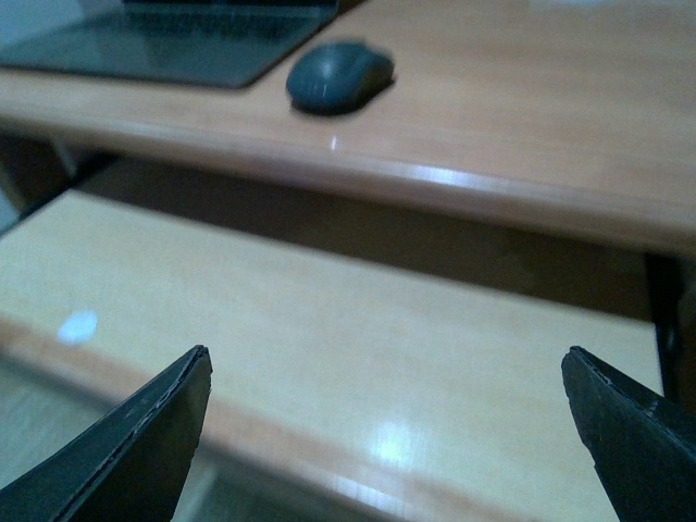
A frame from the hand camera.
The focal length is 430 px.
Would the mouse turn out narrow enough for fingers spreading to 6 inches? yes
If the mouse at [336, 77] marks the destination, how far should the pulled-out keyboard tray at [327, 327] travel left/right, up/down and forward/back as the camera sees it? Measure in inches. right by 0.2 inches; up by 6.7 inches; forward by 1.4 inches
